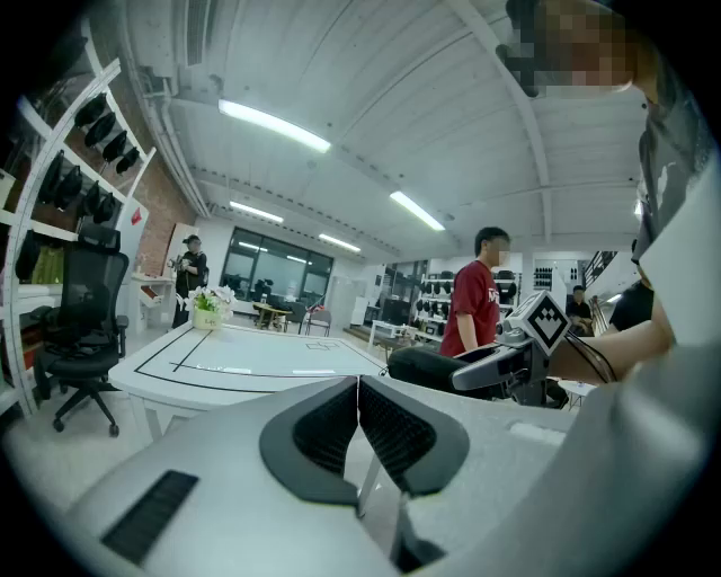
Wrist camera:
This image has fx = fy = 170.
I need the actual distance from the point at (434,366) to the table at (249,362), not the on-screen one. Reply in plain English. Looks like 48 cm.
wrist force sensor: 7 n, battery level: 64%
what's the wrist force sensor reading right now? the wrist force sensor reads 7 n.
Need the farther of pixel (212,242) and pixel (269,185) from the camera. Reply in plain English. Pixel (212,242) is further.
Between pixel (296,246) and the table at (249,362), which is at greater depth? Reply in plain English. Pixel (296,246), I'd say.
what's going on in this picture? it's a wide fisheye view from a gripper in a bright workshop-like room, with a white table holding a flower pot, shelves of dark items, an office chair and several people around.
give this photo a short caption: gripper's view of a busy workshop
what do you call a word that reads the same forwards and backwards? it's called a palindrome, like 'level'.
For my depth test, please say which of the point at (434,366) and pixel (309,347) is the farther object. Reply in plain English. Pixel (309,347) lies farther out.
